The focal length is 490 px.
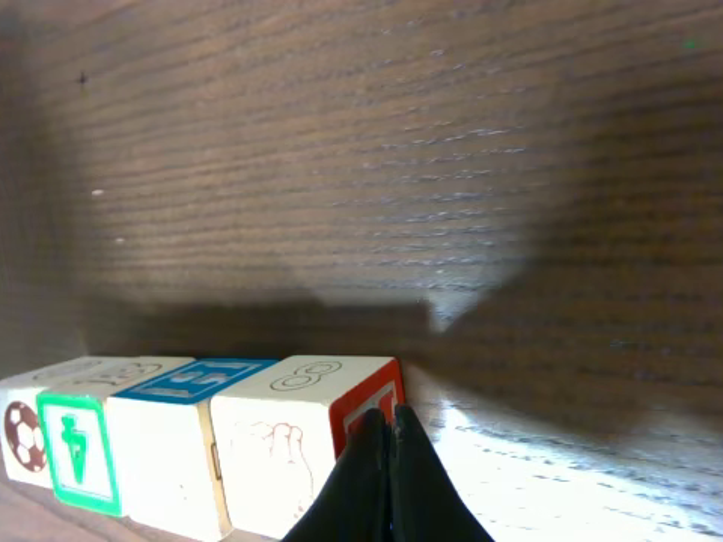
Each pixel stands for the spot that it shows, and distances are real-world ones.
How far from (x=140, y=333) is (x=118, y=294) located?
15 millimetres

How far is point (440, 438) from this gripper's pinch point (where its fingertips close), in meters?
0.02

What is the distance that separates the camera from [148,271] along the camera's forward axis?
151mm

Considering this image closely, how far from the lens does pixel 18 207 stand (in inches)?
7.09

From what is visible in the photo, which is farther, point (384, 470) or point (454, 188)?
point (454, 188)

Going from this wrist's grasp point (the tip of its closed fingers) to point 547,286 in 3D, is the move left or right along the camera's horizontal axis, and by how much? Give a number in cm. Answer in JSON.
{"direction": "right", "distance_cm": 3.4}

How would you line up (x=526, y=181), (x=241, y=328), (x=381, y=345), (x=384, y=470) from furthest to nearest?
1. (x=241, y=328)
2. (x=381, y=345)
3. (x=526, y=181)
4. (x=384, y=470)

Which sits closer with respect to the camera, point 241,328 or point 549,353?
point 549,353

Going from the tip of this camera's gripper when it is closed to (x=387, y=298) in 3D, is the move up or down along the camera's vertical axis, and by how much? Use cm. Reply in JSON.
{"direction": "up", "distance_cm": 2.8}

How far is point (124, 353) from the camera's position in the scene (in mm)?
161

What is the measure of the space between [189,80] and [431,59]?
2.74 inches

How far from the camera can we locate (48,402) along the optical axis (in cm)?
12.6

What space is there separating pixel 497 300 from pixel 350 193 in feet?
0.14

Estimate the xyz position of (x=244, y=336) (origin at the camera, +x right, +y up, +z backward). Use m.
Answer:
(-0.032, -0.018, -0.135)

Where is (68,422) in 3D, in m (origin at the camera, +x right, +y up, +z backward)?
(-0.073, -0.038, -0.123)

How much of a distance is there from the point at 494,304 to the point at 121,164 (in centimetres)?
11.9

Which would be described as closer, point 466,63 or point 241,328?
point 466,63

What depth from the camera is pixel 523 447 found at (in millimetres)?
101

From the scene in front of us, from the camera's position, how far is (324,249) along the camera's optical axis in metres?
0.12

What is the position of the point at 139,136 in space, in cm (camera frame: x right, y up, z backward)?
(-6.5, 4.0, -14.5)

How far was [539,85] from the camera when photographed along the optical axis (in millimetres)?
91

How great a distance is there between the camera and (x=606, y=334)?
0.09 m

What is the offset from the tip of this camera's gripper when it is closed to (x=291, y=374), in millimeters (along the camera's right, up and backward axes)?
(-18, 12, -14)

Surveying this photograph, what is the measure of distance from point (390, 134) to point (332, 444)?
0.214 feet

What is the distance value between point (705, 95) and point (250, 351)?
0.12 m

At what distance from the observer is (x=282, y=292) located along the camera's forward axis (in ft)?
0.42

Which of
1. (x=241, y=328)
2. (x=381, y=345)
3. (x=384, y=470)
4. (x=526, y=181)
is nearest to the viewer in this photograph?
(x=384, y=470)
